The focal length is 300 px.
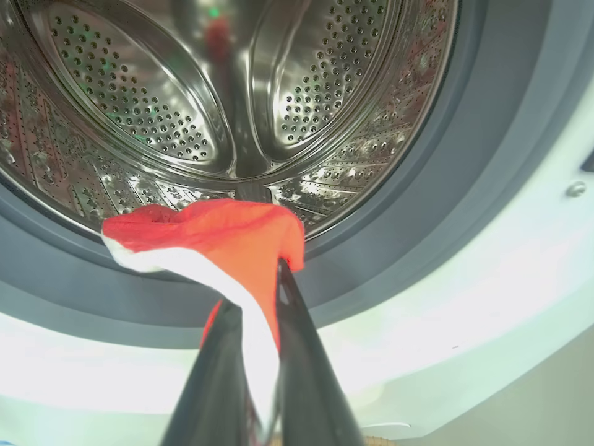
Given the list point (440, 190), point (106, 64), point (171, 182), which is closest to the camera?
point (440, 190)

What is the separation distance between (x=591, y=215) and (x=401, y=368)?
169 mm

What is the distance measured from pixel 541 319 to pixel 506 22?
198 mm

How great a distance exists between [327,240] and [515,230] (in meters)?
0.119

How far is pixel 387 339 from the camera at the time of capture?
0.255 m

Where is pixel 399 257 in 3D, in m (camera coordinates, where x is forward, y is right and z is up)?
(0.191, 0.063, -0.022)

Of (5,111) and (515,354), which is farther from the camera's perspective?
(5,111)

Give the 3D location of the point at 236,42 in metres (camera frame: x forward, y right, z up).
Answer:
(0.420, -0.083, 0.249)

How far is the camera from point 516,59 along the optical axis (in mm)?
126

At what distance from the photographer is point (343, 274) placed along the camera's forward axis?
0.707 feet

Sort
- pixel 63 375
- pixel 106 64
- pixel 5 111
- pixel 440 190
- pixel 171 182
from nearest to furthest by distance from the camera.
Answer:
pixel 440 190 → pixel 63 375 → pixel 5 111 → pixel 106 64 → pixel 171 182

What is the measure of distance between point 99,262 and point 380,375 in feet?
0.845

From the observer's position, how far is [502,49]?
5.16 inches

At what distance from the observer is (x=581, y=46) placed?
11.8 cm

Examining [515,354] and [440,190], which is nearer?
[440,190]

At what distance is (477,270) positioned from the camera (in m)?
0.208

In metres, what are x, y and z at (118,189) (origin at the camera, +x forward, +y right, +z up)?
(0.442, -0.274, 0.051)

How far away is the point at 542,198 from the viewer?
0.562 feet

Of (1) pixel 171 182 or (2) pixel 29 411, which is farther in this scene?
(1) pixel 171 182

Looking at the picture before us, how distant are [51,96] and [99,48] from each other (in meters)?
0.101

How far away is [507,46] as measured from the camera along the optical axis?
127 millimetres

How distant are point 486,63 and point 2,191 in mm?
302

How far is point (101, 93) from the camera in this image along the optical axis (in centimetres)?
44.2
